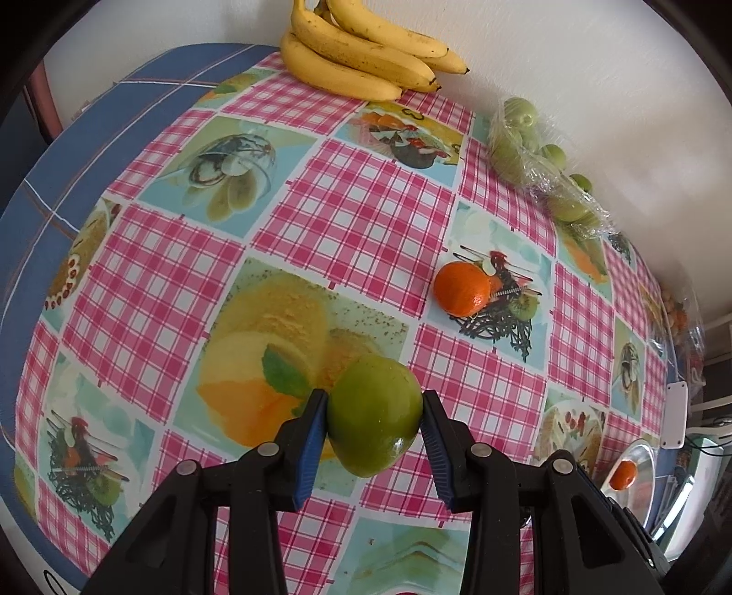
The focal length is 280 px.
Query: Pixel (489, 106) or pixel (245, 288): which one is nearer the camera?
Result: pixel (245, 288)
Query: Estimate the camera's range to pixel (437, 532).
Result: around 146 mm
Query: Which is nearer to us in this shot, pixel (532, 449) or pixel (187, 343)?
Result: pixel (187, 343)
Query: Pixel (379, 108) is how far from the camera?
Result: around 238 mm
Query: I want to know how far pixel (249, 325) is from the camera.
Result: around 154 mm
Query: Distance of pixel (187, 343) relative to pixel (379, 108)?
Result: around 286 mm
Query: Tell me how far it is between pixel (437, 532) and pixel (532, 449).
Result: around 98 mm
